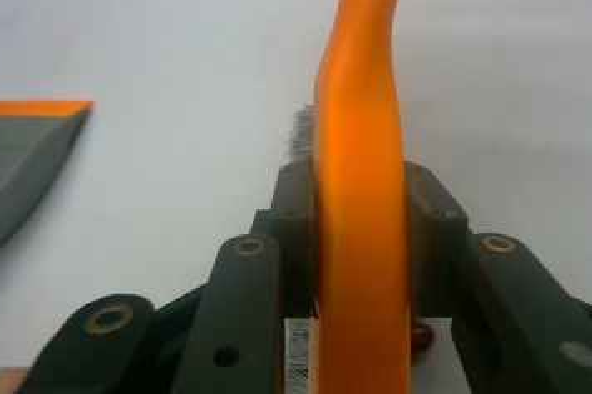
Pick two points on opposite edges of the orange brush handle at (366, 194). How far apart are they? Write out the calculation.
Real span ~ 2.1 cm
Endpoints: (318, 193), (403, 195)
Span in the image = sqrt((403 - 318)**2 + (195 - 193)**2) = 85 px
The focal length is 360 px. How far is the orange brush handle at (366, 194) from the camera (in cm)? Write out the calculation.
Distance = focal length * real span / span in the image = 360 * 2.1 / 85 = 8.9 cm
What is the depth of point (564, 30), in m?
0.143
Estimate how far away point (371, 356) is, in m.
0.082
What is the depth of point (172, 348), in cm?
6.4
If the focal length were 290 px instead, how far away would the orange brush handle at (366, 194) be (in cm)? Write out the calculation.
Distance = focal length * real span / span in the image = 290 * 2.1 / 85 = 7.2 cm
